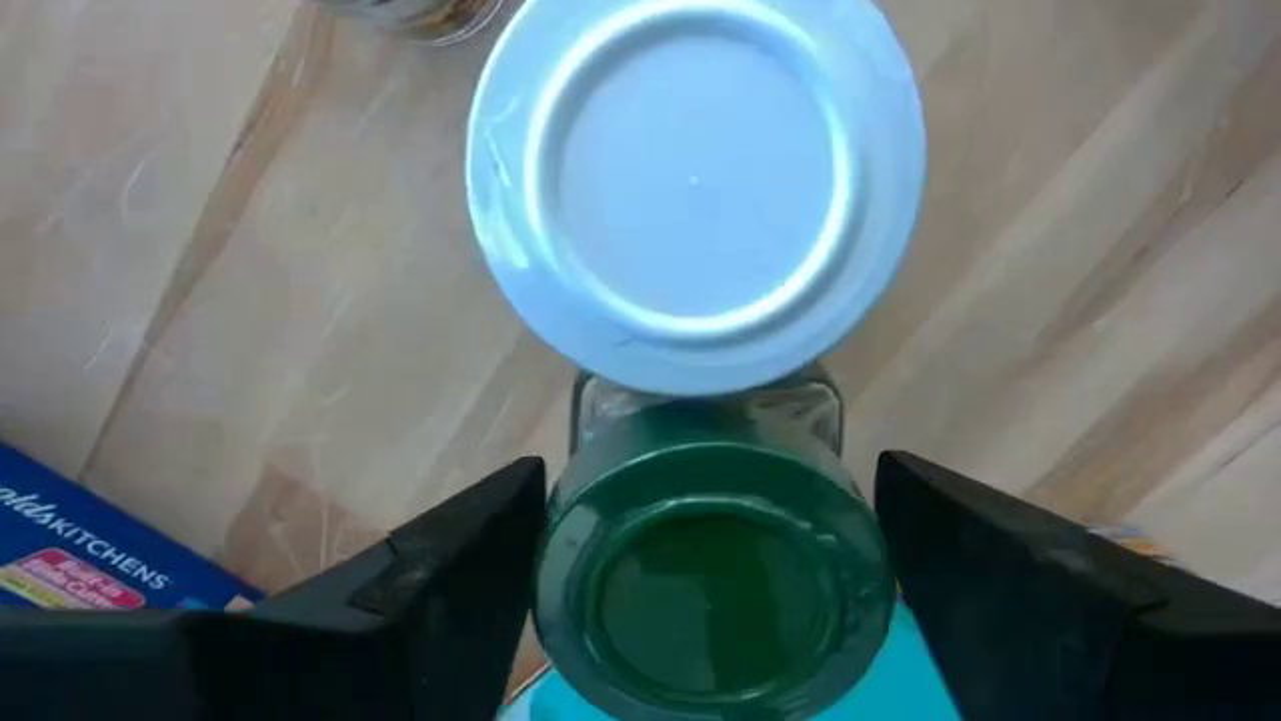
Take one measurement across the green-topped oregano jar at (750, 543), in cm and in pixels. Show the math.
Physical size: about 4.2 cm
Endpoints: (541, 543), (885, 543)
Size in the image = 885 - 541 = 344 px
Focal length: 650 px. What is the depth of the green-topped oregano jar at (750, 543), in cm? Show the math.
Depth = focal length * physical size / size in the image = 650 * 4.2 / 344 = 7.9 cm
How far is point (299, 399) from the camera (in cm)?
18.9
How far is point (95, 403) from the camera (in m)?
0.191
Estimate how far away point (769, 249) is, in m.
0.061
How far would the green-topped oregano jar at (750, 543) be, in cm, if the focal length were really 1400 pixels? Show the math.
Depth = focal length * physical size / size in the image = 1400 * 4.2 / 344 = 17.1 cm
